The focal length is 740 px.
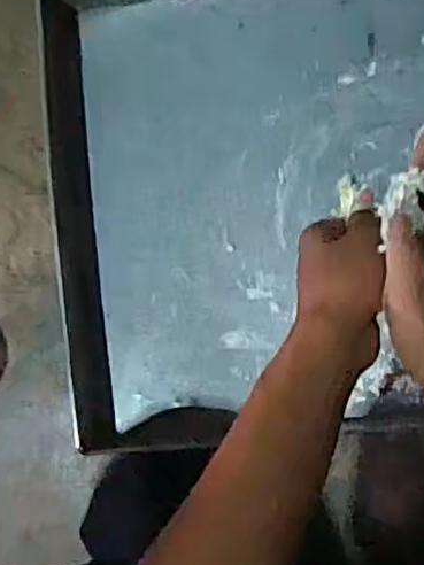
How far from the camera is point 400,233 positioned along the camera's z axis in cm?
40.9

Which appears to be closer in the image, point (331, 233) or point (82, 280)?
point (331, 233)

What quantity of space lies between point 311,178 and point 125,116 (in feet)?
0.595

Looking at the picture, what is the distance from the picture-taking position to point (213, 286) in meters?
0.670

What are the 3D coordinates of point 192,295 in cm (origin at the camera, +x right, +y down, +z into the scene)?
(-1.7, 1.3, 67.2)

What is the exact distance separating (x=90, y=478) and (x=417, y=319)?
0.378 m

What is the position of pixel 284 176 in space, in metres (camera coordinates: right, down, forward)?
(0.066, -0.094, 0.670)

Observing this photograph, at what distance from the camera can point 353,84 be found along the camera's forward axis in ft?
2.197

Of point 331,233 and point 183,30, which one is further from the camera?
point 183,30

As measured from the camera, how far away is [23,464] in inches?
27.18

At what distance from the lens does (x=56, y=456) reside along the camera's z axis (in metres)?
0.685

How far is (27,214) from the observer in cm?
71.0

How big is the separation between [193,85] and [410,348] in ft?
1.218

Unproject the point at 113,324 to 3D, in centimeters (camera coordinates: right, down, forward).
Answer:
(-9.0, 4.0, 67.8)

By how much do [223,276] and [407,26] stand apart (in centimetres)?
27.5

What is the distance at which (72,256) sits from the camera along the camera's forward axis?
0.693 meters

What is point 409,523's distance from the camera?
2.032 feet

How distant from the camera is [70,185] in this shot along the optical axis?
2.299 feet

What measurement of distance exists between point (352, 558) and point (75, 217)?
396mm

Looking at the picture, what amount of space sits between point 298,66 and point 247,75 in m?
0.046
